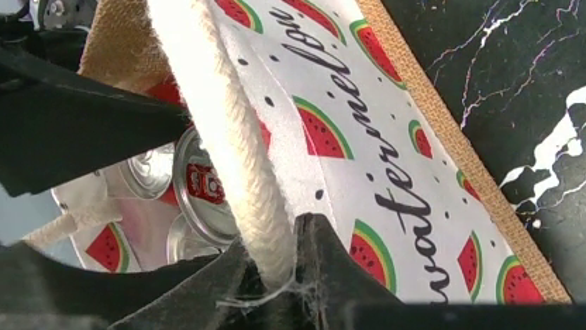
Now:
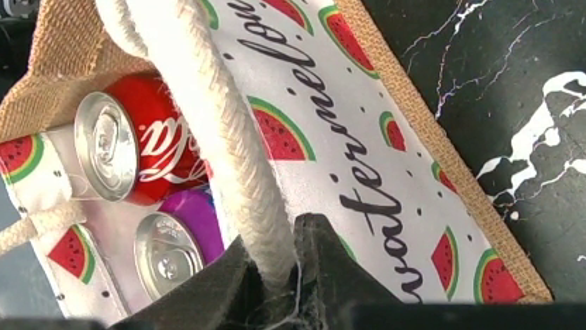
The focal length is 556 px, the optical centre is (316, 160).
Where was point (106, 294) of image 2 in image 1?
hidden
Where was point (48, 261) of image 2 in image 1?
[86, 256]
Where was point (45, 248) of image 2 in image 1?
[83, 244]
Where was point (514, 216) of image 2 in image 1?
[536, 224]
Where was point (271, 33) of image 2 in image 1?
[310, 40]
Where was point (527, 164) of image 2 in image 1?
[550, 173]
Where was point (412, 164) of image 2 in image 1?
[438, 171]
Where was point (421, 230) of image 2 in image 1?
[449, 232]
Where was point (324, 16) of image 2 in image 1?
[355, 29]
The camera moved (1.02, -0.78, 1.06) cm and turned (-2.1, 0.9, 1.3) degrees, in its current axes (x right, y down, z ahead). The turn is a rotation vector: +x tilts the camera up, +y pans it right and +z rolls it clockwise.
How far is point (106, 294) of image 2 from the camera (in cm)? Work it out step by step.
In image 1: hidden, so can't triangulate
Estimated depth ≈ 28.5 cm
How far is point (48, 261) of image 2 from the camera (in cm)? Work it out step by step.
In image 1: (86, 256)
Lens distortion: small
Without the rotation = (86, 256) rotated by (2.1, -0.9, -1.3) degrees = (79, 241)
Disparity in x = 79 - 48 = 31 px
Pixels from centre = 79 - 316 = -237 px
Depth = (focal length * move right - pixels from centre * move ahead) / disparity = (556 * 1.02 - (-237) * 1.06) / 31 = (567.12 - (-251.22)) / 31 = 818.34 / 31 = 26.4 cm
